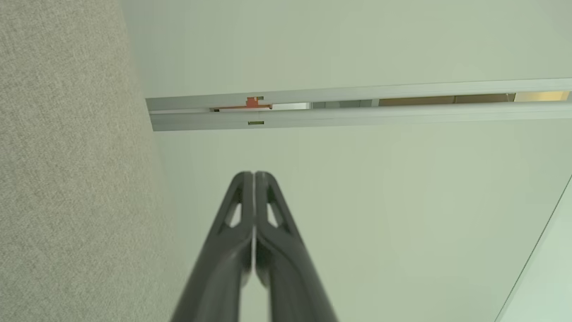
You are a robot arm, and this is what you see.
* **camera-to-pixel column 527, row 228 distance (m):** 0.959
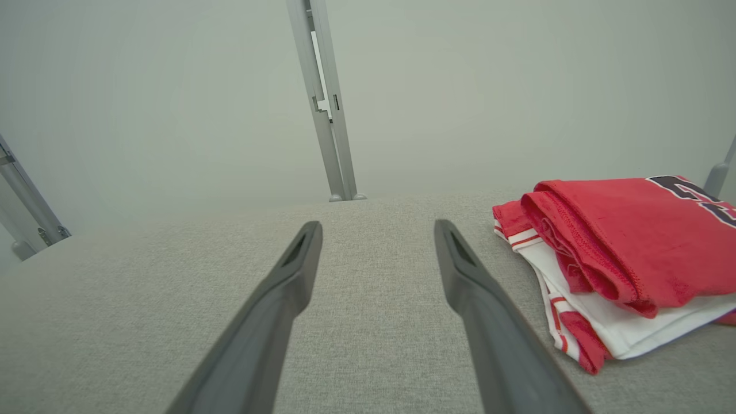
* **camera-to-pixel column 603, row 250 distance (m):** 0.205
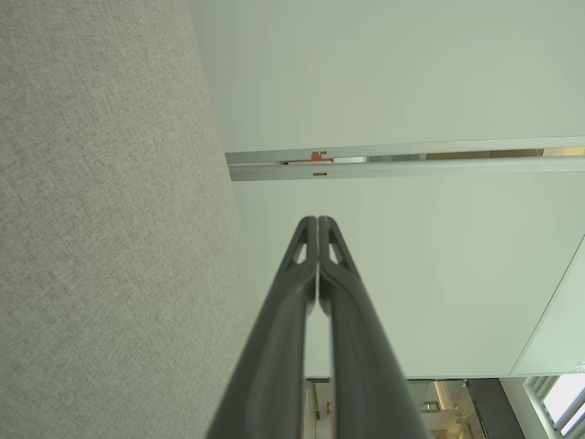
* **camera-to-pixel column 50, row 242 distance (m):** 0.157
